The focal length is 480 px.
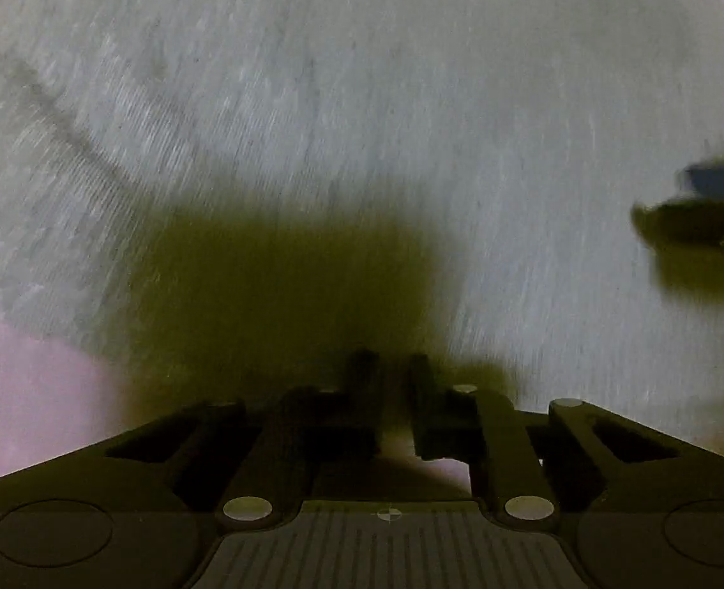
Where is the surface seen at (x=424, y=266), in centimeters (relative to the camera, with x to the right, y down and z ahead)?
(1.9, -0.9, 14.7)

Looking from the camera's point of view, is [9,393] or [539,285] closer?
[9,393]

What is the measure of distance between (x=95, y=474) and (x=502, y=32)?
19.2 centimetres

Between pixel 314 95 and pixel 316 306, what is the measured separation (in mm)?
69

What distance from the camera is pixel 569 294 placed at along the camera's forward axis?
157 millimetres

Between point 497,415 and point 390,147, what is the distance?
0.093m

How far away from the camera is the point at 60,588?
0.042 meters

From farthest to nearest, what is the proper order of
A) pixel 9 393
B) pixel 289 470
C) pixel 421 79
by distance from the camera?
pixel 421 79 → pixel 9 393 → pixel 289 470

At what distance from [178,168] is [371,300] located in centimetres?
7.2

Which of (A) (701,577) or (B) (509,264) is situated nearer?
(A) (701,577)

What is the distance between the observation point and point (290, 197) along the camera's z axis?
141 millimetres

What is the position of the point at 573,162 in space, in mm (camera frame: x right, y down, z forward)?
(79, -49, 161)

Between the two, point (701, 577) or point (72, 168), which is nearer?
point (701, 577)

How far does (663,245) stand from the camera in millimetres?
167

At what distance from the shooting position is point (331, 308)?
14.0 centimetres

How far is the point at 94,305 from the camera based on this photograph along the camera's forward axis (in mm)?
126

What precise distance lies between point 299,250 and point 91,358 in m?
0.072

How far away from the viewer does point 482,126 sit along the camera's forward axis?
15.6 cm

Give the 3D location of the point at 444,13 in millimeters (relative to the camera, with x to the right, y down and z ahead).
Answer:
(31, -108, 159)

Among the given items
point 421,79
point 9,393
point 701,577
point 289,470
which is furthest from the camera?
point 421,79

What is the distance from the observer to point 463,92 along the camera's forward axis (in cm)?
15.6

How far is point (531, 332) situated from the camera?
15.3 centimetres
